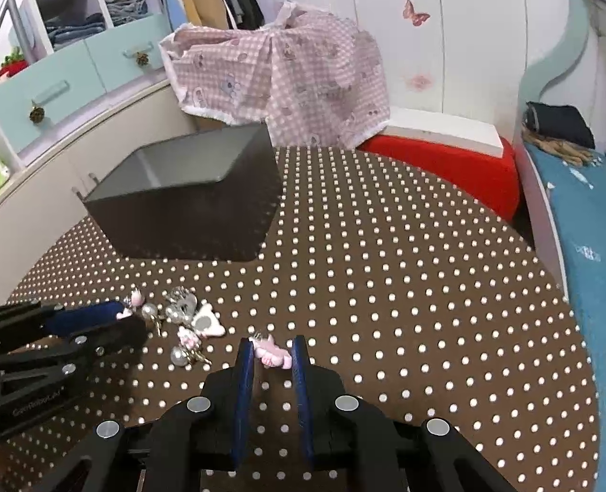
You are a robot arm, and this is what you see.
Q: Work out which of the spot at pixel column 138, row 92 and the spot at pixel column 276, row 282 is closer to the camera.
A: The spot at pixel column 276, row 282.
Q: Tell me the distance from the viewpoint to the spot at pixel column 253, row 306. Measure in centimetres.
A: About 18.0cm.
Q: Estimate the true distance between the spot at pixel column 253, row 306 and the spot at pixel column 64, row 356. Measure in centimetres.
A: About 11.6cm.
